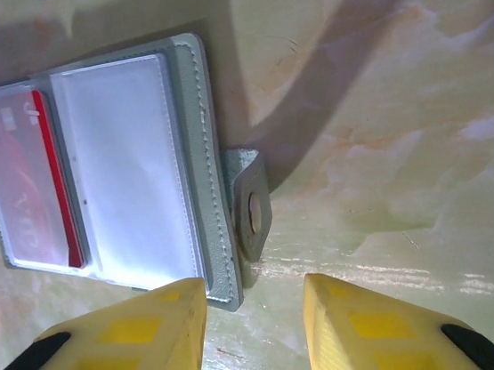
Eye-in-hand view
The TCP must translate sideways to align with the red-orange credit card, by 113 mm to the left.
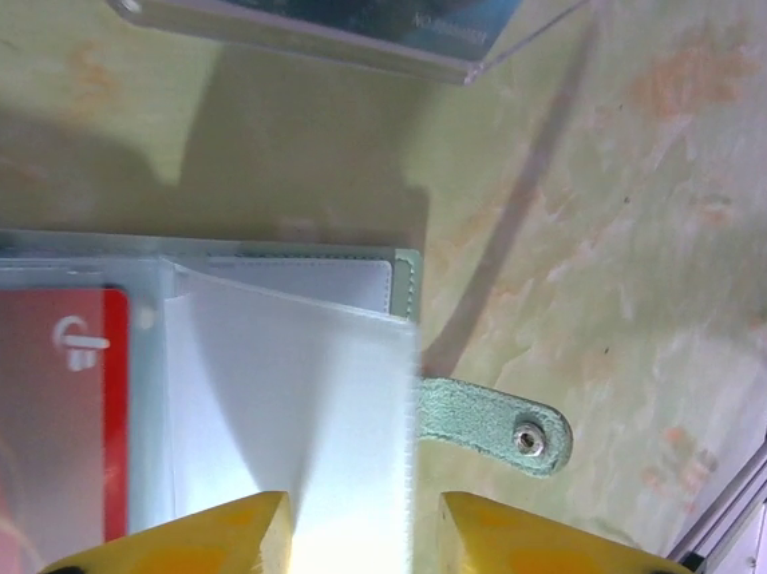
The TCP must translate sideways to align with the red-orange credit card, by 59 mm to the left.
